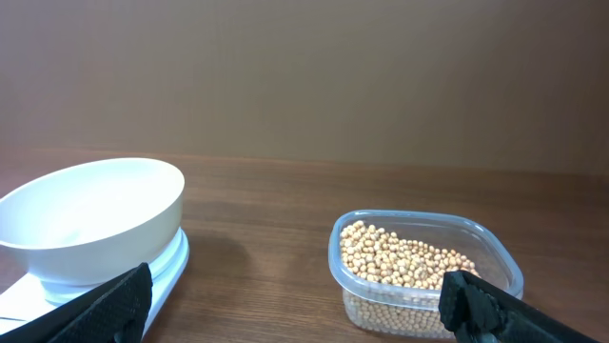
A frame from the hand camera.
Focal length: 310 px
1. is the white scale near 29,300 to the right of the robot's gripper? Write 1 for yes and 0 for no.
0
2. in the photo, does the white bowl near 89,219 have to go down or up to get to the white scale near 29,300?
down
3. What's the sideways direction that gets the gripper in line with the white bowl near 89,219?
left
